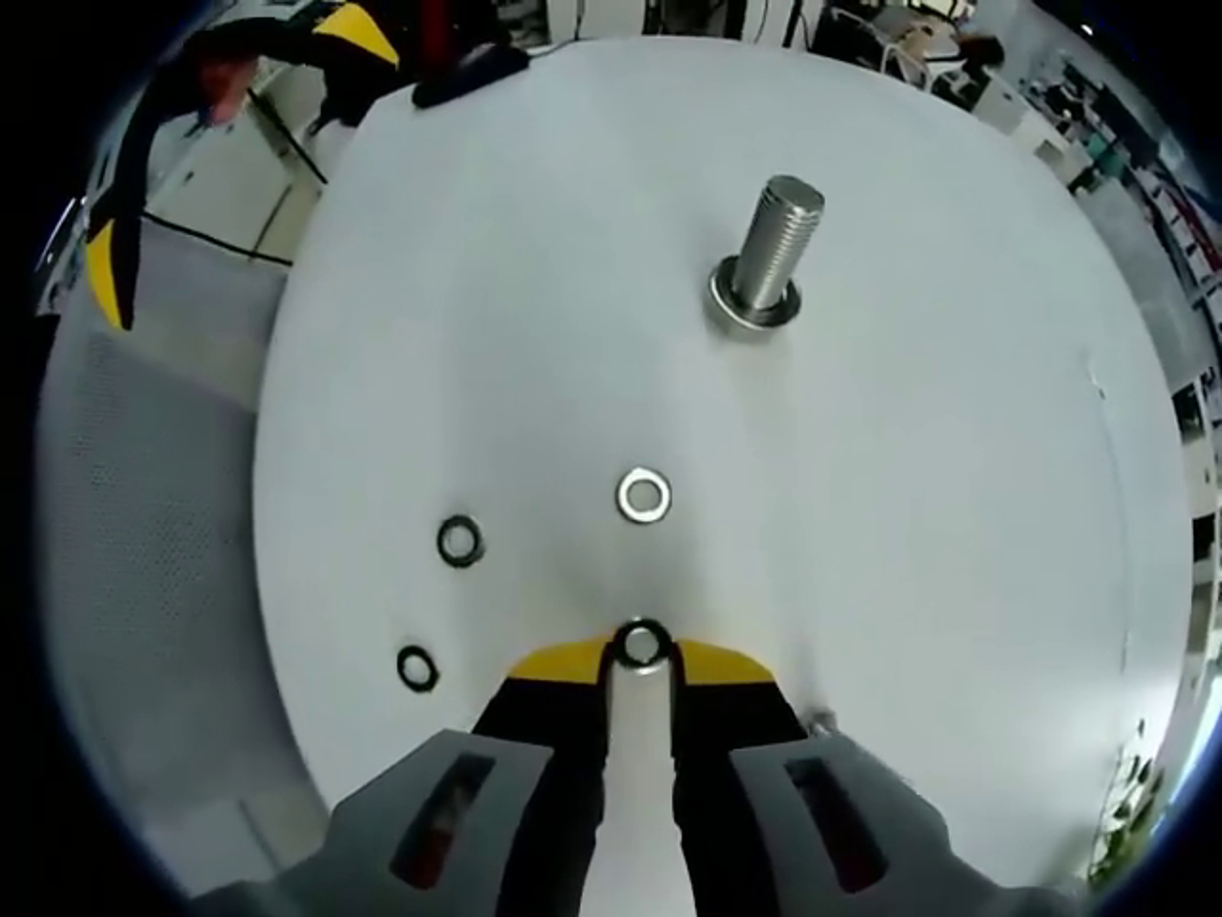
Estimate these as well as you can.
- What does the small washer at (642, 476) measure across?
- 0.018 meters
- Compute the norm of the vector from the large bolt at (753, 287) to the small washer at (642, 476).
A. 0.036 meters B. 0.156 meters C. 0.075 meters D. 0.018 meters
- C
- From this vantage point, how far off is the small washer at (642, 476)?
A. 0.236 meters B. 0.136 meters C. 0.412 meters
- B
